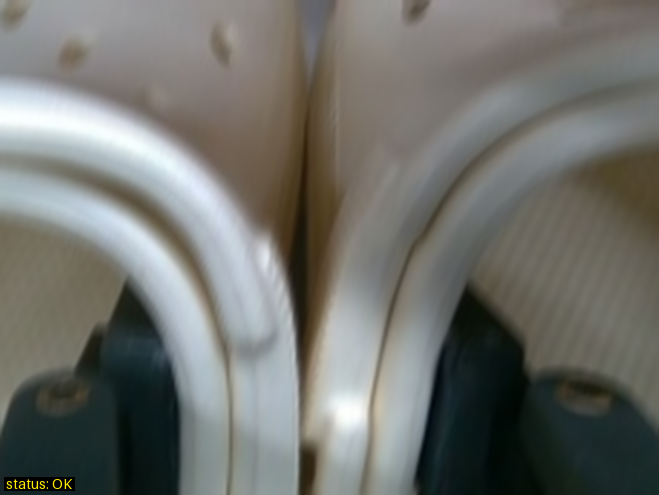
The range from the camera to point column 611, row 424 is 6.9 cm.
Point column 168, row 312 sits 7.1 cm from the camera.
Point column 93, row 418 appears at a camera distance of 6.3 cm.
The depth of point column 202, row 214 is 6.8 cm.
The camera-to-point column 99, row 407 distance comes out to 6.5 cm.
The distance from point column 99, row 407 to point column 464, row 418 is 4.3 cm.
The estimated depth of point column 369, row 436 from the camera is 7.8 cm.
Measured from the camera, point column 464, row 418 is 7.7 cm away.
